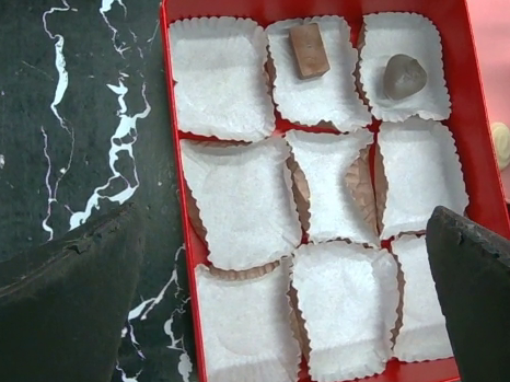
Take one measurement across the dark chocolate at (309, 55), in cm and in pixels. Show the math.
True span ≈ 3.7 cm
Opposite edges: (302, 26), (315, 77)
Span in pixels = √((315 − 302)² + (77 − 26)²) = 53 px
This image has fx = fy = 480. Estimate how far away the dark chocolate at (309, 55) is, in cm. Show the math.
Depth = focal length × true span ÷ span in pixels = 480 × 3.7 ÷ 53 = 33.5 cm
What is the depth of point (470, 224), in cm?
12.0
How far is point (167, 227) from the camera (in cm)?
31.0
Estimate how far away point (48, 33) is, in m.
0.315
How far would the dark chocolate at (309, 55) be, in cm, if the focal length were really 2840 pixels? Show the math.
Depth = focal length × true span ÷ span in pixels = 2840 × 3.7 ÷ 53 = 198.3 cm
